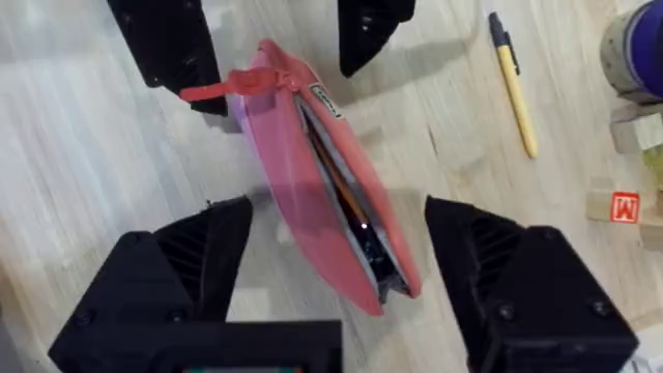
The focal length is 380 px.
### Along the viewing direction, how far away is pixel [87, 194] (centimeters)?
33.0 centimeters

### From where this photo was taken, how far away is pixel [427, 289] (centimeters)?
36.9 centimeters

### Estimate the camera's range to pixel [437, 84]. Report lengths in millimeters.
365 millimeters

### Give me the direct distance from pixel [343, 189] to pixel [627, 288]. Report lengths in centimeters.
34.5 centimeters

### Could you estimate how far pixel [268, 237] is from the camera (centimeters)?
35.0 centimeters

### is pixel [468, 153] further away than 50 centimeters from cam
no

